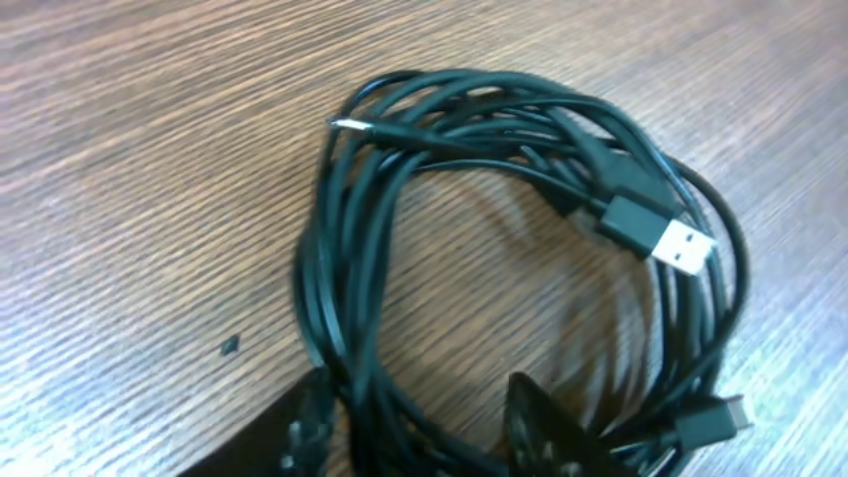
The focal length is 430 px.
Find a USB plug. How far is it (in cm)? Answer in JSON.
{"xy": [663, 239], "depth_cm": 10.8}
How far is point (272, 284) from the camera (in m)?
0.12
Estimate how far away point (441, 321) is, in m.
0.12
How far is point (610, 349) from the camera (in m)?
0.14
